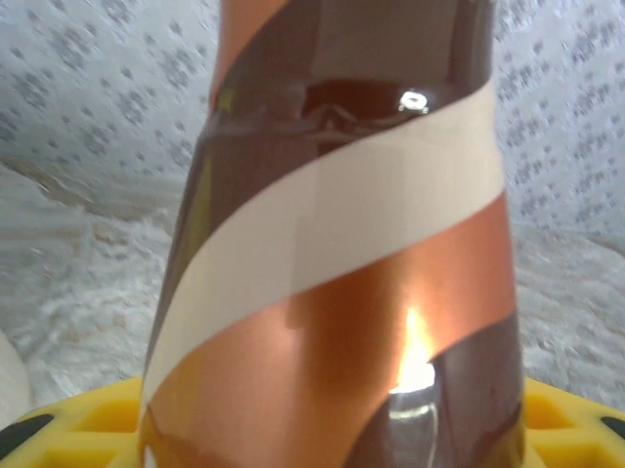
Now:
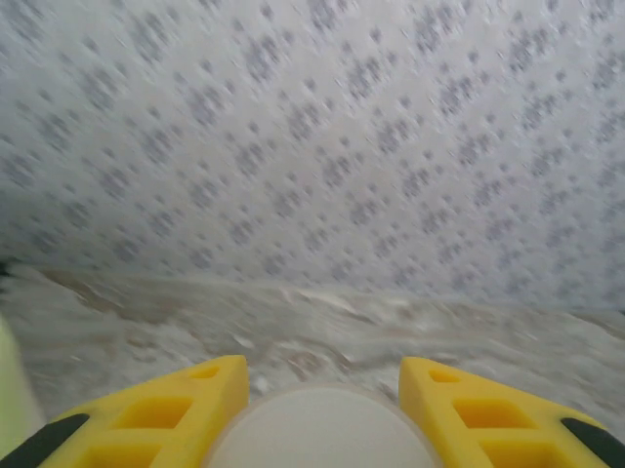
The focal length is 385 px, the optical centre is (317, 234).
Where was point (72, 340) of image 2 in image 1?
[33, 232]
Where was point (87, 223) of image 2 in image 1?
[46, 103]
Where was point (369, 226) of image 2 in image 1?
hidden
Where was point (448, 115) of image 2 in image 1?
out of view
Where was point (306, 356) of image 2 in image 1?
hidden
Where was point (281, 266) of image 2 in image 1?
hidden
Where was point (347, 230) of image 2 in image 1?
hidden
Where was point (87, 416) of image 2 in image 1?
on the gripper
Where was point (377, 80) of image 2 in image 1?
out of view
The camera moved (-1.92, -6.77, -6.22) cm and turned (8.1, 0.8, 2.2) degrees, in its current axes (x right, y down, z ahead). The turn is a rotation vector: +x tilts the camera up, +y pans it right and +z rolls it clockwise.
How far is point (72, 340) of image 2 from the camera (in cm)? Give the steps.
In image 1: (33, 232)
Lens distortion: small
Corrected for the turn = (33, 232) rotated by (-8.1, -0.8, -2.2) degrees = (22, 298)
Shift in x = 22 − 72 = -50 px
Pixels from centre = 22 − 317 = -295 px
Depth = (focal length × move right − pixels from centre × move ahead) ÷ shift = (385 × (-1.92) − (-295) × (-6.22)) ÷ (-50) = (-739.2 − 1834.9) ÷ (-50) = -2574.1 ÷ (-50) = 51.5 cm
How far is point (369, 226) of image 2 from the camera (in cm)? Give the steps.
In image 1: hidden, so can't triangulate
Depth by eye ≈ 59.5 cm
